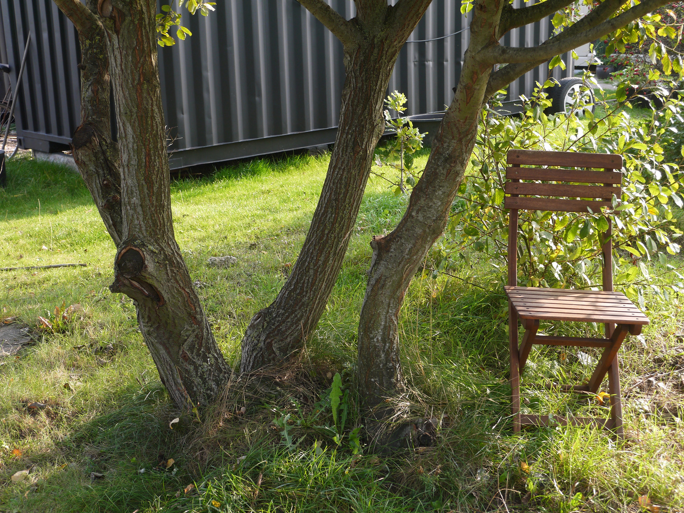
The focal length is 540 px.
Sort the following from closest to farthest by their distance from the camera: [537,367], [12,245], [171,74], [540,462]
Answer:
[540,462], [537,367], [12,245], [171,74]

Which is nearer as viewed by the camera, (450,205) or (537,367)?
(450,205)

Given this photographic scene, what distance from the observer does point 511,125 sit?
3438mm

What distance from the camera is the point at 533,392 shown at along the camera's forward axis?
2676 millimetres

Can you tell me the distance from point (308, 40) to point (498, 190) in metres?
5.68

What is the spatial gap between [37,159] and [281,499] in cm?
785

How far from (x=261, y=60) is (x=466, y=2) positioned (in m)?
4.94

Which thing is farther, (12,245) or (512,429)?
(12,245)

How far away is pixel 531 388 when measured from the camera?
9.14 ft

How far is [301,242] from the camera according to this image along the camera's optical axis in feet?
16.5

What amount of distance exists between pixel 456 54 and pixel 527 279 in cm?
744

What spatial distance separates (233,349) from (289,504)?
119 centimetres

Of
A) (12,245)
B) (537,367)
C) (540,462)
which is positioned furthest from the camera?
(12,245)

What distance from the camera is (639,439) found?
7.98 feet

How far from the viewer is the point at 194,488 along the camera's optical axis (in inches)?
88.4

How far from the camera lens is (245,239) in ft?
17.5

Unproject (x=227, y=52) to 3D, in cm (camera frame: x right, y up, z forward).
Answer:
(-151, 269, 716)

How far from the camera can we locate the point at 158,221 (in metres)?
2.39

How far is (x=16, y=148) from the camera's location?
8.61 meters

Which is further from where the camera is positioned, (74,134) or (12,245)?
(12,245)

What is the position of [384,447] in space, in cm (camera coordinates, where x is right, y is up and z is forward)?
(19, -85, 241)

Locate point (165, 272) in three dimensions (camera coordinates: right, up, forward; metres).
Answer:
(-0.78, -0.07, 2.40)

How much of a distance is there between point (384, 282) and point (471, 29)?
1141 mm
